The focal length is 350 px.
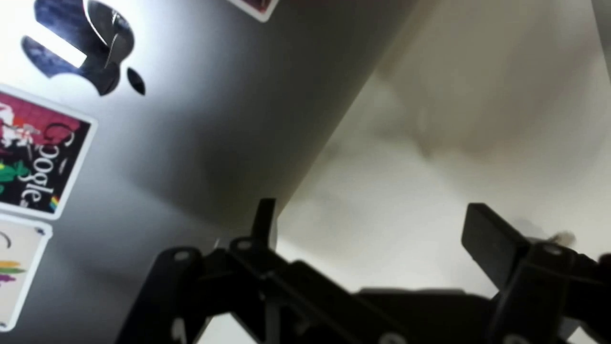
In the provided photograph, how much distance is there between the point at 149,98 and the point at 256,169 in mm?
61

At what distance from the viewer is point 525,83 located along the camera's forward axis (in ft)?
0.737

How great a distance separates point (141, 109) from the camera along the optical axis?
0.488ft

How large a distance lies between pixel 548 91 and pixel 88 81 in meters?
0.267

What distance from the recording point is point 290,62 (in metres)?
0.162

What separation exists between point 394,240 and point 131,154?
18.3cm

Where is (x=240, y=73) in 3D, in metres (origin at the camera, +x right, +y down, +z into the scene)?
(-0.030, -0.045, 0.156)

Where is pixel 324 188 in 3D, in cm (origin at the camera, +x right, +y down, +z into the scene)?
(1.0, 0.9, 21.1)

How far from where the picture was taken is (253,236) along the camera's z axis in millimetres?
123

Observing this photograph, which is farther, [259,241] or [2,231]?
[2,231]

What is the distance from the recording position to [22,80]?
0.423 feet

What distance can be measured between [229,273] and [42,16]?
0.110 metres

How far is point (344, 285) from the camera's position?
26.4cm

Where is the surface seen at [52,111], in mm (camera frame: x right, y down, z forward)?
(-100, -24, 137)

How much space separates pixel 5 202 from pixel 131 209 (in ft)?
0.157

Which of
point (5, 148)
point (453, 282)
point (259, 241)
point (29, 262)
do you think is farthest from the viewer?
point (453, 282)

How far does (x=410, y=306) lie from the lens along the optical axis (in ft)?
0.297

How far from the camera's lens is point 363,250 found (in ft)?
0.824

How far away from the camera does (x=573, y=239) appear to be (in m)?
0.357

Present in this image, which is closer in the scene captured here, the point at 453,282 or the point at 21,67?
the point at 21,67

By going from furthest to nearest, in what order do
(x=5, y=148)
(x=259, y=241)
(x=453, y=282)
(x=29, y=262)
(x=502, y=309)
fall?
(x=453, y=282)
(x=29, y=262)
(x=5, y=148)
(x=259, y=241)
(x=502, y=309)

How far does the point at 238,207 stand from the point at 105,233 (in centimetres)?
6.5

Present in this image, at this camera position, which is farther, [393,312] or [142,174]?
[142,174]
